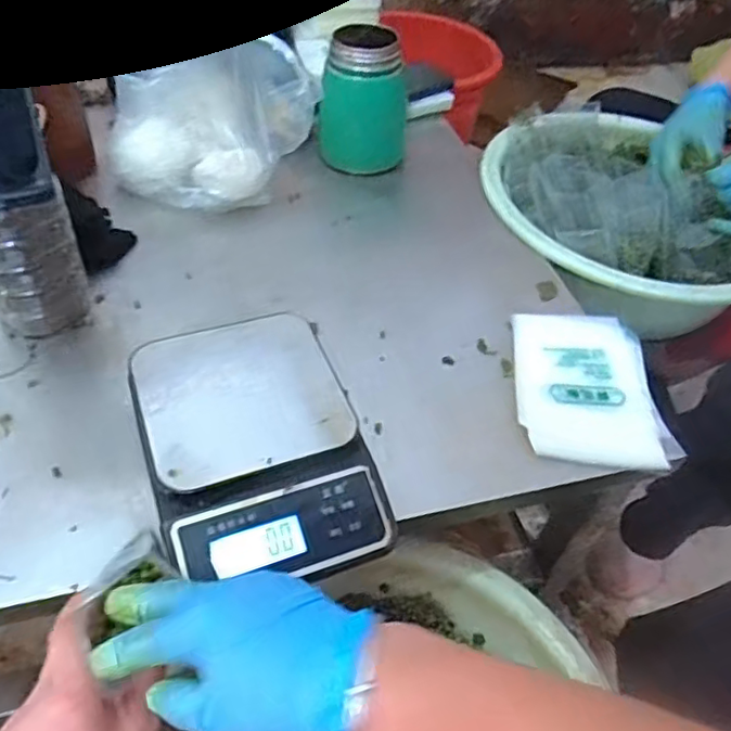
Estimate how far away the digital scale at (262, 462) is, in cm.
49.1
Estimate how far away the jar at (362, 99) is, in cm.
78.6
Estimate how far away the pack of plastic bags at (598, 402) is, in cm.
58.0
